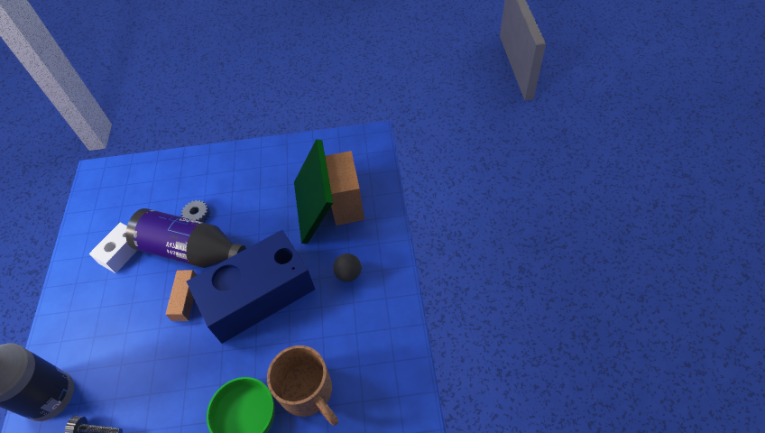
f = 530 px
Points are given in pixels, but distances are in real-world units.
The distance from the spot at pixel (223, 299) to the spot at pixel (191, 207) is 226 mm.
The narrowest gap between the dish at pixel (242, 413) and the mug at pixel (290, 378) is 5 mm.
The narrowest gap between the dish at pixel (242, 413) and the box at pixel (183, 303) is 130 mm.
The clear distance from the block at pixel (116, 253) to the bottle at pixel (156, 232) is 6 mm.
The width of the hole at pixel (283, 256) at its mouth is 27 mm.
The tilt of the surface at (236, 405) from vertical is 90 deg.
